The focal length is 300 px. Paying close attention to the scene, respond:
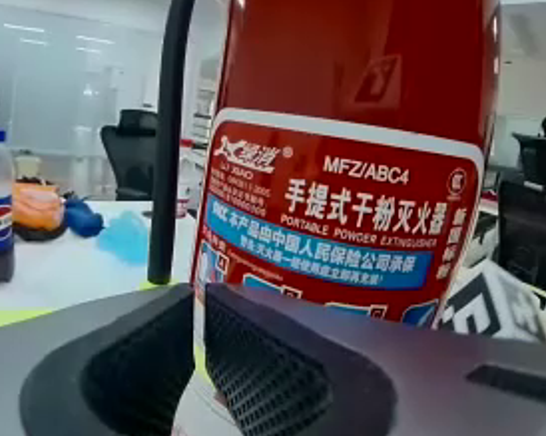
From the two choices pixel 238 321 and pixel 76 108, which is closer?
pixel 238 321

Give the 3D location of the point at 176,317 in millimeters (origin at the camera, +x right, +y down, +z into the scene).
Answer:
(-30, 33, 96)

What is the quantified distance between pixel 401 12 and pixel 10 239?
51.7cm

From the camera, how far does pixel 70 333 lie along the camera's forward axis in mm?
67

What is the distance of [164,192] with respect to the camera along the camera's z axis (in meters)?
0.16

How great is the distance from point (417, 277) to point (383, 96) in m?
0.06

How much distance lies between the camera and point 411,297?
0.343ft

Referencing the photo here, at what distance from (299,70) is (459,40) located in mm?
53

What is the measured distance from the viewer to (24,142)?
3525 millimetres

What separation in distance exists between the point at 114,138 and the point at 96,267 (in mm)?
1375

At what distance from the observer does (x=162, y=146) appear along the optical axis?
151 mm

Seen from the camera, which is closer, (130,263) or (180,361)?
(180,361)

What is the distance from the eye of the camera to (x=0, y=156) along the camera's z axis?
29.7 cm

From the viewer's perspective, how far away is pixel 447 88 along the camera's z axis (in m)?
0.09

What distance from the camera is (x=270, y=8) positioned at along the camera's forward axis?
0.298ft

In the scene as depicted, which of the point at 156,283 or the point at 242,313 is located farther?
the point at 156,283

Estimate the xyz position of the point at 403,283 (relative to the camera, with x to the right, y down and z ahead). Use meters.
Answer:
(0.043, 0.022, 0.102)
